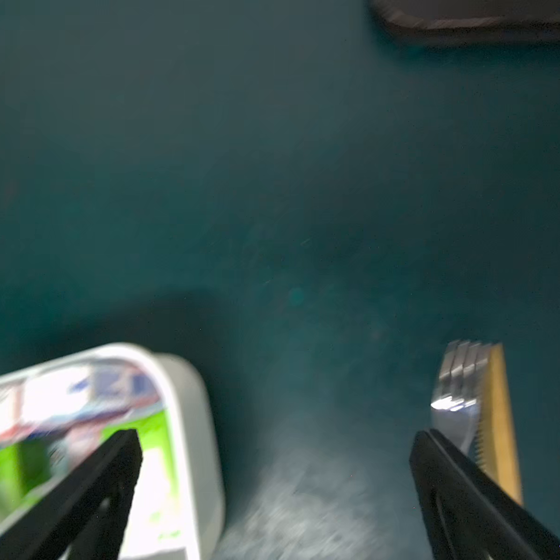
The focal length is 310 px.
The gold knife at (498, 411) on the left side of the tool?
No
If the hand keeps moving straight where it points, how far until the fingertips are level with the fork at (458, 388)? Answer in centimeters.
Projected onto the approach axis, the distance from the fingertips to the fork at (458, 388) comes to 10.1 cm.
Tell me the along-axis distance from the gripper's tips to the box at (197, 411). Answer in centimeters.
The remaining forward travel before the fingers are even with the box at (197, 411) is 9.8 cm.
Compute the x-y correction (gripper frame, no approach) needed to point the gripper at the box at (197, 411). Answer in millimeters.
To line the gripper up with the box at (197, 411) in its own frame, it should move 52 mm to the left and 93 mm down.
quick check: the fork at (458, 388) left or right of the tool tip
In this image, the fork at (458, 388) sits on the gripper's right.
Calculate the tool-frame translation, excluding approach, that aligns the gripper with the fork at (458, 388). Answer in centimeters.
The sideways and vertical offset from the gripper's axis to the fork at (458, 388) is 12.9 cm to the right and 7.3 cm down.
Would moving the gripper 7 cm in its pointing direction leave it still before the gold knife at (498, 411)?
Yes
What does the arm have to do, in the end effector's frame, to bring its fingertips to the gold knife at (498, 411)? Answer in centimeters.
The TCP reaches the gold knife at (498, 411) after a tool-frame translation of 15.1 cm to the right, 8.1 cm down and 8.9 cm forward.
